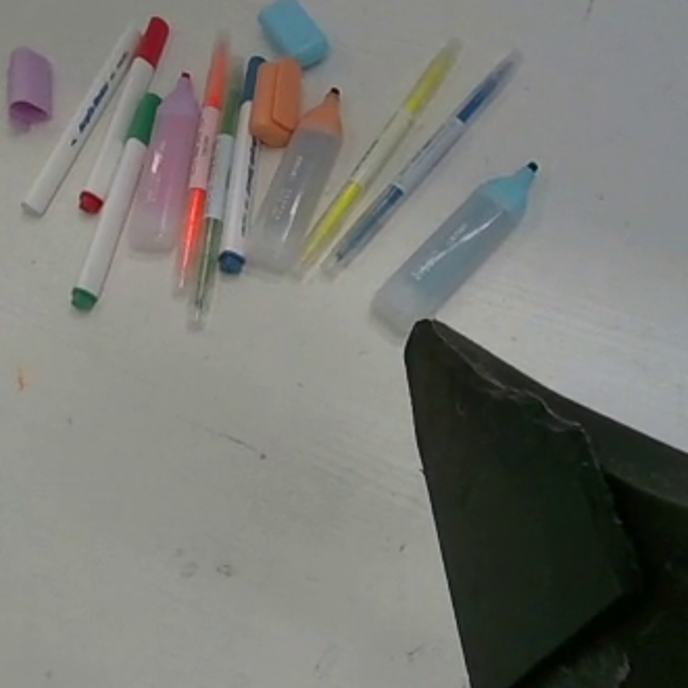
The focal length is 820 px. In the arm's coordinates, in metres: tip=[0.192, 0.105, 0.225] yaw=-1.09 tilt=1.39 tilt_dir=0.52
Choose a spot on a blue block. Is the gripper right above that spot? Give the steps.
Blue block: pixel (290, 28)
Going straight down, the gripper lands at: (305, 528)
Gap right in the picture ≈ 0.003 m
Gap up in the picture ≈ 0.249 m
Picture right, in the arm's axes = (cos(yaw), sin(yaw)) = (cos(-1.09), sin(-1.09)) = (0.462, -0.887)
Picture up, in the arm's axes = (-sin(yaw), cos(yaw)) = (0.887, 0.462)
Move = gap right * picture right + gap up * picture up = 0.003 * (0.462, -0.887) + 0.249 * (0.887, 0.462) = (0.222, 0.112) m
Goal = tip + move = (0.192, 0.105) + (0.222, 0.112) = (0.414, 0.217) m
Distance to move = sqrt(0.222^2 + 0.112^2) = 0.249 m
Lined up (within 0.02 m)? 0.249 >= 0.02, so no
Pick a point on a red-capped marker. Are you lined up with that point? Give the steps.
Red-capped marker: pixel (155, 34)
Going straight down, the gripper lands at: (305, 528)
Gap right in the picture ≈ -0.073 m
Gap up in the picture ≈ 0.264 m
Picture right, in the arm's axes = (cos(yaw), sin(yaw)) = (cos(-1.09), sin(-1.09)) = (0.462, -0.887)
Picture up, in the arm's axes = (-sin(yaw), cos(yaw)) = (0.887, 0.462)
Move = gap right * picture right + gap up * picture up = -0.073 * (0.462, -0.887) + 0.264 * (0.887, 0.462) = (0.200, 0.187) m
Goal = tip + move = (0.192, 0.105) + (0.200, 0.187) = (0.392, 0.292) m
Distance to move = sqrt(0.200^2 + 0.187^2) = 0.274 m
Lined up (within 0.02 m)? 0.274 >= 0.02, so no
